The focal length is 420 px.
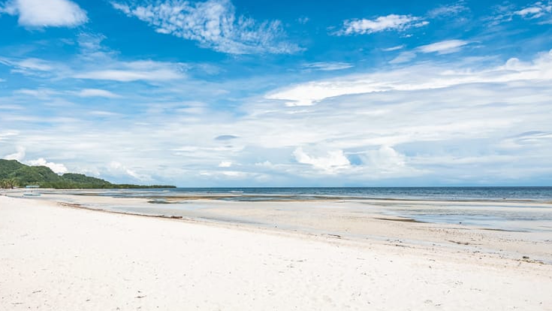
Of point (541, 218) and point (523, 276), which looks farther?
point (541, 218)

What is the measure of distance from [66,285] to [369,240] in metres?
13.0

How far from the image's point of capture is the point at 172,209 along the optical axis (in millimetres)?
39680

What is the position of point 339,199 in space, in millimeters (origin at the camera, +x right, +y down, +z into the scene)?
(10549, 7522, 75647)

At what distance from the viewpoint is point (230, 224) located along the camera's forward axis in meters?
24.0

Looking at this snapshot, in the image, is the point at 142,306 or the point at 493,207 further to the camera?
the point at 493,207

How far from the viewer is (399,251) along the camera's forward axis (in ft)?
47.9

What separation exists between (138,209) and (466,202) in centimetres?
4712

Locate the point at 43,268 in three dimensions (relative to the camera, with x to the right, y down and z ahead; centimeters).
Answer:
(-514, 250, 885)

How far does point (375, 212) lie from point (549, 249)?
2150 centimetres

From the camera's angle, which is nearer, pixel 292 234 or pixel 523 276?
pixel 523 276

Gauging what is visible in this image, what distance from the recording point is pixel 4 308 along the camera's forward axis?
6.21m

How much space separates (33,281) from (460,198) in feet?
269

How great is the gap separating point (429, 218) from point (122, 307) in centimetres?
2877

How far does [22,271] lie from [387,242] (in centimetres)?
1353

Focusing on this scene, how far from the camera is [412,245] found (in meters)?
17.0

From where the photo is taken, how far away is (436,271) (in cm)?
1071

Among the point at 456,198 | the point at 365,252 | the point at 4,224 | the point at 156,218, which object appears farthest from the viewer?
the point at 456,198

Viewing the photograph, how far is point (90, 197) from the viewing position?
66.5 metres

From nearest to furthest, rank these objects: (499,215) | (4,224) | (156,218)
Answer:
(4,224)
(156,218)
(499,215)

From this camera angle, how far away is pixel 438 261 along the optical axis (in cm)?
1251

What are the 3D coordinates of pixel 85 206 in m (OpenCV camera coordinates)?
(-18.29, 4.93, 38.53)

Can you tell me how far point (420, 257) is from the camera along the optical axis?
43.1 ft
